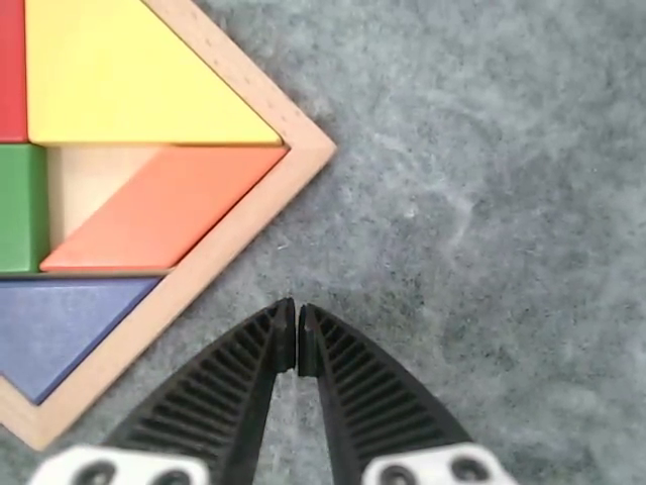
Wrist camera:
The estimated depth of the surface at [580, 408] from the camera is 5.9in.
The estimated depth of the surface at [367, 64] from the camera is 5.6in.
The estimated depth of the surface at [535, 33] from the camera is 5.8in.
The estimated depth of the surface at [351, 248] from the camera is 5.6in.
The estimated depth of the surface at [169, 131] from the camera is 5.1in.
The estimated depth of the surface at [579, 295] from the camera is 5.9in.
